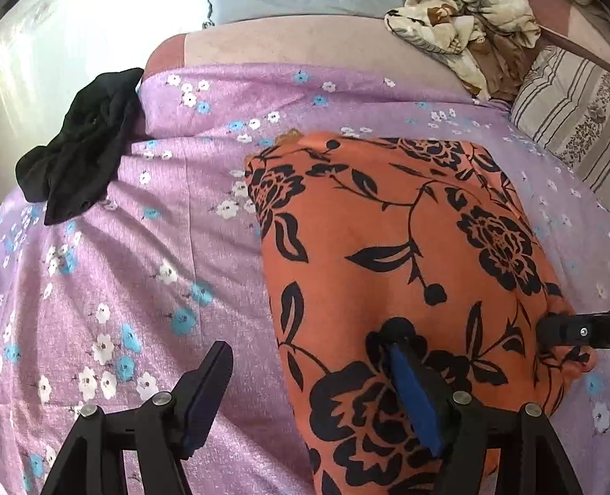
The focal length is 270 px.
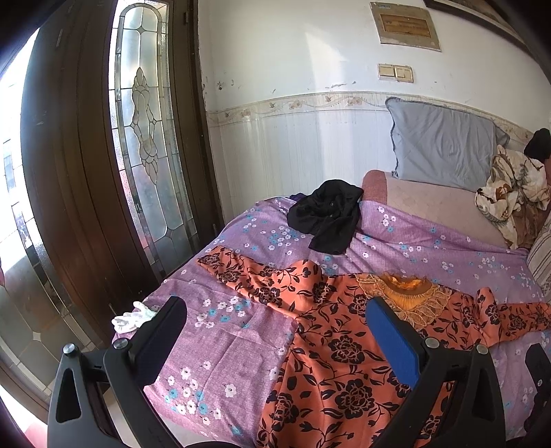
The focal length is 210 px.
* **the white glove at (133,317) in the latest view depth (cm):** 43.3
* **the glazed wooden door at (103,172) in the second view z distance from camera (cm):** 59.2
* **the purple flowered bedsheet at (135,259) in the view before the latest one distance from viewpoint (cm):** 21.2
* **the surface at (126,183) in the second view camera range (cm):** 70.8
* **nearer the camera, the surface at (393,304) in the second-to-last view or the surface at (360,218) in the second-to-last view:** surface at (393,304) in the second-to-last view
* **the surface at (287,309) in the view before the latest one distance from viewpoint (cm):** 12.3
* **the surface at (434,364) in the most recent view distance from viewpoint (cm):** 4.7
